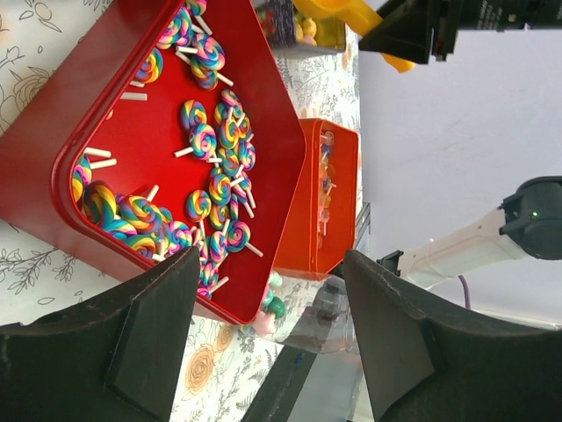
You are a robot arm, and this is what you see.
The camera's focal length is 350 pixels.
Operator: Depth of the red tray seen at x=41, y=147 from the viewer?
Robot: about 5 inches
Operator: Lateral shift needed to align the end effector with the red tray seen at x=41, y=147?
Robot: left 4 inches
